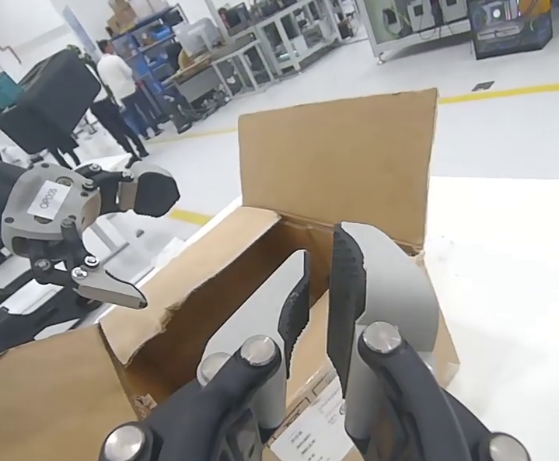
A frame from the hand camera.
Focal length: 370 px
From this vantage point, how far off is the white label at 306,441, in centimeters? 25.5cm
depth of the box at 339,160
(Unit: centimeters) 34.3cm
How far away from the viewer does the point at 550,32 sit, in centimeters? 225.1cm
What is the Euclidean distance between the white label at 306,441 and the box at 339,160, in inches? 9.2in
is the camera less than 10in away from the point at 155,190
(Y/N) N
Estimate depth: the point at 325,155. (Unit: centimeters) 35.9cm
